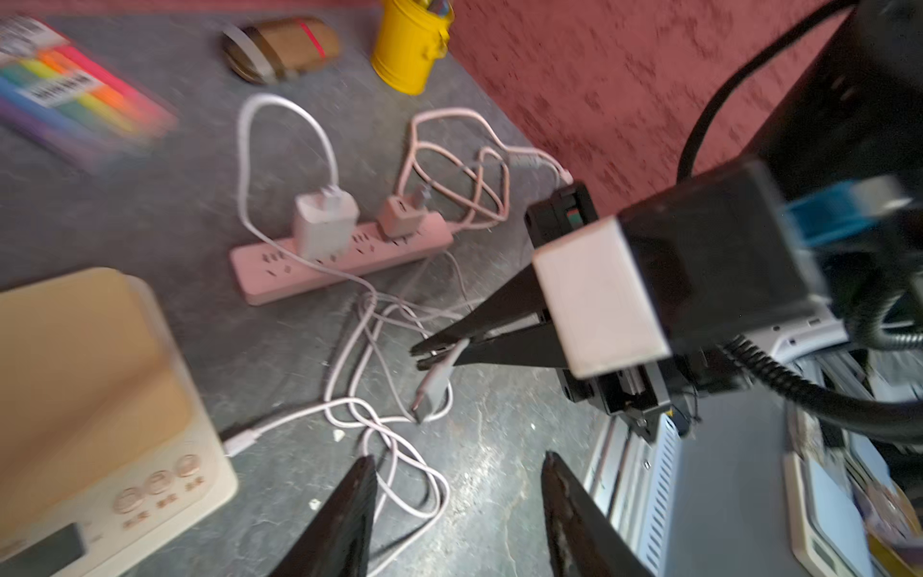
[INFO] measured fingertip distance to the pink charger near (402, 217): 26 cm
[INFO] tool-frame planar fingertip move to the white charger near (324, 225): left 11 cm and up 1 cm
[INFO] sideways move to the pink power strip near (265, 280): left 17 cm
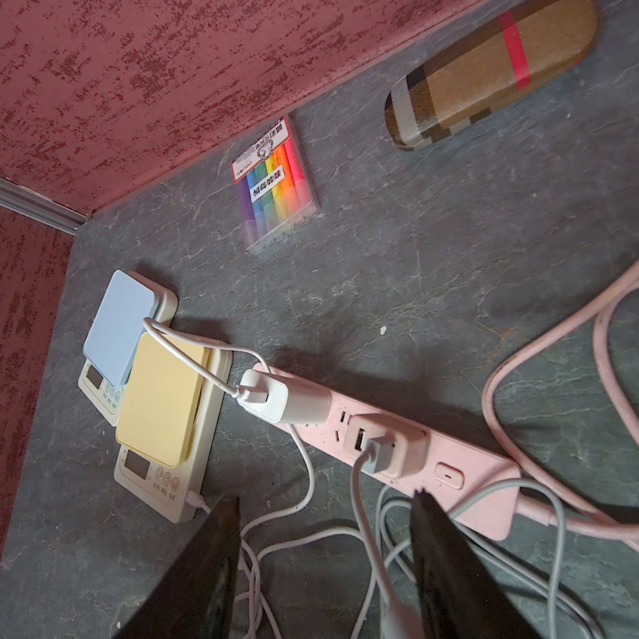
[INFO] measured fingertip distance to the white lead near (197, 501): 31 cm
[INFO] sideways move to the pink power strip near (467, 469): right 9 cm
